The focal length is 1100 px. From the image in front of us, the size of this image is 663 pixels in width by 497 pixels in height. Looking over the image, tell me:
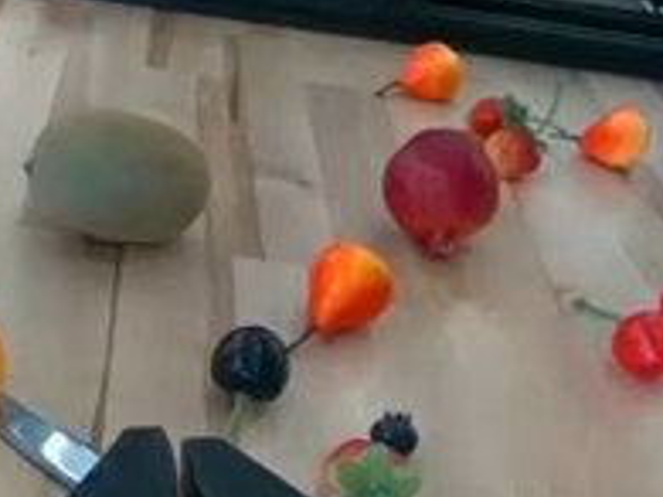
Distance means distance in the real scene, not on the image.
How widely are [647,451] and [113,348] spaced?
0.183 m

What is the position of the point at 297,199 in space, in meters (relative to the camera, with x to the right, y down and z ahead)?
(-0.018, -0.022, 0.504)

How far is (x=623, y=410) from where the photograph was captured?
418 millimetres

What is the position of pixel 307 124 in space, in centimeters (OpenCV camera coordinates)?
(-1.5, -6.3, 57.9)

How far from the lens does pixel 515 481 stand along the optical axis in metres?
0.368

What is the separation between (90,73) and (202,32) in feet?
0.352

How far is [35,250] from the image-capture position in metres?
0.417

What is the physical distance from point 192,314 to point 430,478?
0.105 metres

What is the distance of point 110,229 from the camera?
420mm

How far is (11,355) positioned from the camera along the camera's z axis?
1.172 ft

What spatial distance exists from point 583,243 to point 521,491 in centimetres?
18.8

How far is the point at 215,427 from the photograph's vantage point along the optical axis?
0.353 meters

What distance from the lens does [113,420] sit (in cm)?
34.3

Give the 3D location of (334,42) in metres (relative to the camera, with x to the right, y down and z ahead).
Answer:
(-0.002, -0.124, 0.690)

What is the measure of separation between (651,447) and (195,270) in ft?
0.564

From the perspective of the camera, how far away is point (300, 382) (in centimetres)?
38.5

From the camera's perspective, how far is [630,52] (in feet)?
2.429
